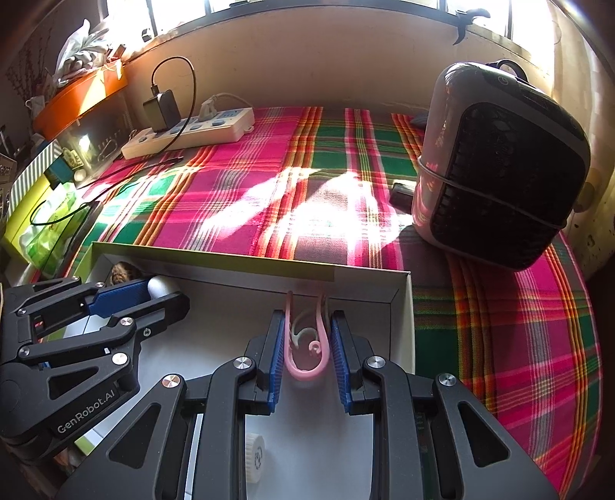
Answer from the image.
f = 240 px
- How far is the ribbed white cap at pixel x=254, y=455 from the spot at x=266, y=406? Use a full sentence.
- distance from the ribbed white cap at pixel x=254, y=455 to the spot at x=266, y=406 is roughly 41 millimeters
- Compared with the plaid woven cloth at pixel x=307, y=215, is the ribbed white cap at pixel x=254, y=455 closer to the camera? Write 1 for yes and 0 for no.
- 1
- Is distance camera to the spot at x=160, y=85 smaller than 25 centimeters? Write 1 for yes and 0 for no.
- 0
